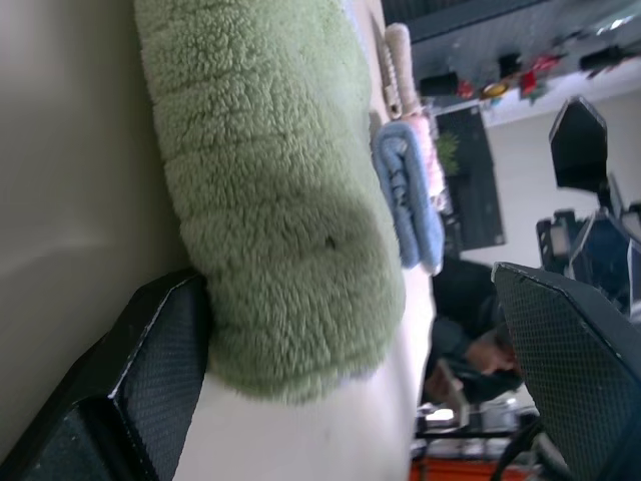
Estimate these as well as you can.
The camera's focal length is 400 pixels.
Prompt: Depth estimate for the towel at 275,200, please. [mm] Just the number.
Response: 80

